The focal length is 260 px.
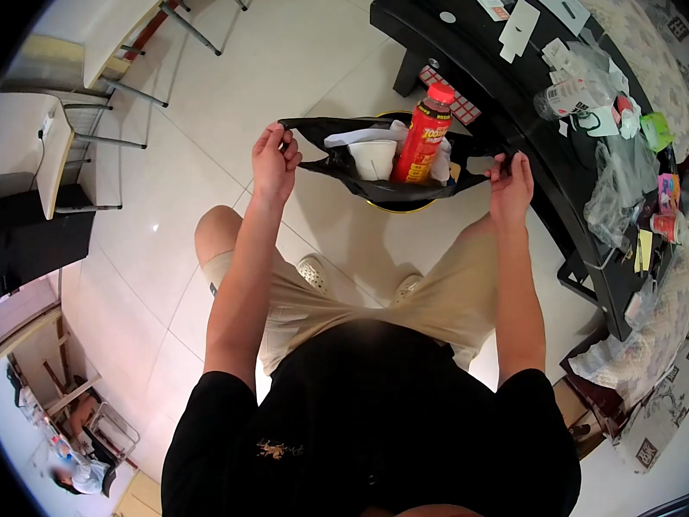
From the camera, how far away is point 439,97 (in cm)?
32.1

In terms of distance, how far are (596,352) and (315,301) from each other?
4.103ft

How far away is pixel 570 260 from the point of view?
0.751m

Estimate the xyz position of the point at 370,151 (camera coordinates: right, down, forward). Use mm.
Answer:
(45, -194, 447)

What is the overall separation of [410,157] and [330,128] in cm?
14.8

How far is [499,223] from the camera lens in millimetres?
382

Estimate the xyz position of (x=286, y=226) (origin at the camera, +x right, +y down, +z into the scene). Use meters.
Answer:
(-0.202, -0.109, 0.896)

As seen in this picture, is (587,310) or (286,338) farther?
(587,310)

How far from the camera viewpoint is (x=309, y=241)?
896mm

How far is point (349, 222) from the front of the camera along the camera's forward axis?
863 millimetres

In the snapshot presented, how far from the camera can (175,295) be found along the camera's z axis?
1.018m

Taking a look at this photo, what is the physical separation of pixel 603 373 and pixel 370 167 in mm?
1283

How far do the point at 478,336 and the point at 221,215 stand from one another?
0.580m

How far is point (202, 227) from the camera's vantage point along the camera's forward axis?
18.99 inches

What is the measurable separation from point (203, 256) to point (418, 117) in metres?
0.469

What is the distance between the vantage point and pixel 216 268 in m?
0.472

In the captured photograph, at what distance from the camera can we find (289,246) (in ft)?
2.983

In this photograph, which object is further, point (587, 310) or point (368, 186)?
point (587, 310)

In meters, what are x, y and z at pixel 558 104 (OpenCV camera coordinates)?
(0.360, -0.273, 0.280)

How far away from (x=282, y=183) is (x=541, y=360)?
1.704 feet
